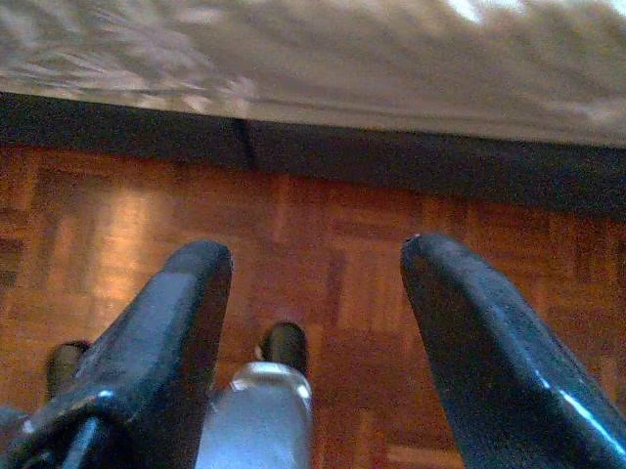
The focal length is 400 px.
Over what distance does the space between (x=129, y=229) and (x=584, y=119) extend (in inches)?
25.72

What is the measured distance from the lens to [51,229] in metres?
0.65

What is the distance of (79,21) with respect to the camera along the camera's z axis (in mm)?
350

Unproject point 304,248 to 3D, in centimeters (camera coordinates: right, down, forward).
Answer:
(-1.2, 2.8, 66.5)

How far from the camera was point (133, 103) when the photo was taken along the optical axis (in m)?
0.45

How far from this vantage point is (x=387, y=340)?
65.3 centimetres

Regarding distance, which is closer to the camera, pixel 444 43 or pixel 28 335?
pixel 444 43

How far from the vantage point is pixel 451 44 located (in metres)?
0.33

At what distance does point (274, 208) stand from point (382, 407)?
0.38 m

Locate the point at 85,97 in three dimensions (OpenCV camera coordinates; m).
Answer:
(-0.260, -0.156, 0.447)

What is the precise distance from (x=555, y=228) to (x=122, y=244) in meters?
0.75

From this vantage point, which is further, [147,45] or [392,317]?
[392,317]

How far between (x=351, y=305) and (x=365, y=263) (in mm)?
74

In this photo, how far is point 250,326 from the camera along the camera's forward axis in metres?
0.66

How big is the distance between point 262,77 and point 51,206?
1.555 feet

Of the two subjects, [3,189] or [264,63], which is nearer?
[264,63]

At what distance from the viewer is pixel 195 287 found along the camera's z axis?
0.234ft

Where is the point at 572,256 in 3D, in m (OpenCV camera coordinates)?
(0.460, 0.042, 0.683)

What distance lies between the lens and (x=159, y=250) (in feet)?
2.14

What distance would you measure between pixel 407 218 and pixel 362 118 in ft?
0.88

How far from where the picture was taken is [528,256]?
682 mm
